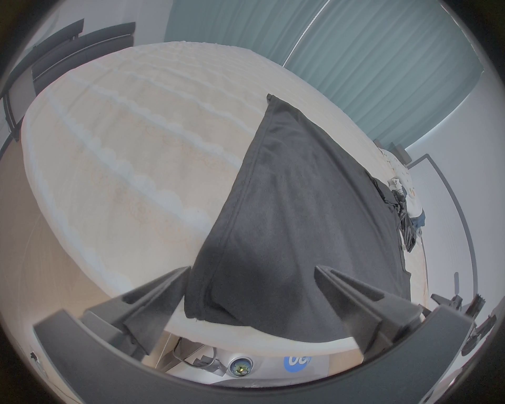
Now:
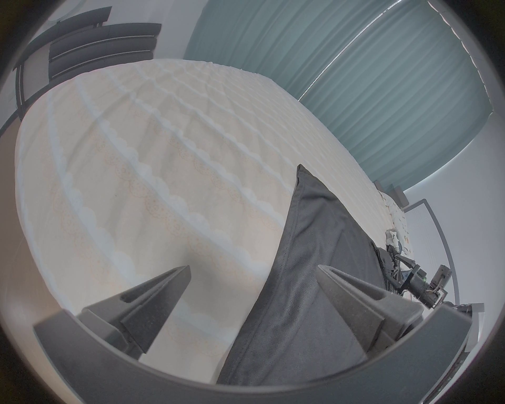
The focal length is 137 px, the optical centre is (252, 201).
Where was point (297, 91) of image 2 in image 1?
[280, 58]
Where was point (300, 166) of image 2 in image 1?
[269, 95]
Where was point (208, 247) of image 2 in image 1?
[162, 131]
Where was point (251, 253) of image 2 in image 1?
[203, 137]
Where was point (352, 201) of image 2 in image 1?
[339, 137]
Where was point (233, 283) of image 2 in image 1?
[179, 155]
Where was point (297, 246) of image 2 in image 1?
[258, 140]
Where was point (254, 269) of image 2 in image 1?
[204, 148]
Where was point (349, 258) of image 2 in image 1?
[336, 175]
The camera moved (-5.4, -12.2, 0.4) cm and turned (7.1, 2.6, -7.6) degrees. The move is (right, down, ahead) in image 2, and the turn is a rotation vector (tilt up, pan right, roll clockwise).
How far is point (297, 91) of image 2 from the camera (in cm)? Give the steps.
Same point in image 1: (280, 58)
Lens distortion: too large to triangulate
Depth by eye ≈ 110.0 cm
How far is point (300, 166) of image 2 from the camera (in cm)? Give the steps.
Same point in image 1: (269, 95)
Lens distortion: too large to triangulate
Depth by eye ≈ 28.8 cm
